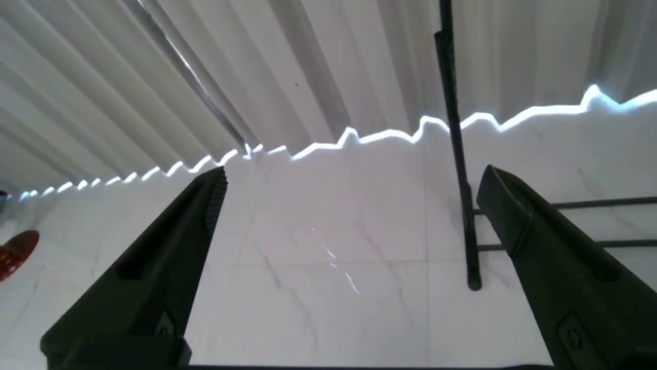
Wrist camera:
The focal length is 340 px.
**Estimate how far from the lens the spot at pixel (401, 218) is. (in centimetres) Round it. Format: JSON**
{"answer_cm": 127}

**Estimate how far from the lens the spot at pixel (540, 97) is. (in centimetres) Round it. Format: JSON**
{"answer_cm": 123}

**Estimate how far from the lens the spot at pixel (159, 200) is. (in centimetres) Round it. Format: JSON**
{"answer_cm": 182}

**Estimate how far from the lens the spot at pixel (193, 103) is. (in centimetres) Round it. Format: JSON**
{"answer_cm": 157}

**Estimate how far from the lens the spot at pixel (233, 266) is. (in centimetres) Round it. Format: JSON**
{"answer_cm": 140}

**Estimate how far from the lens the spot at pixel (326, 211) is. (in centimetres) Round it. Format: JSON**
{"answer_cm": 140}

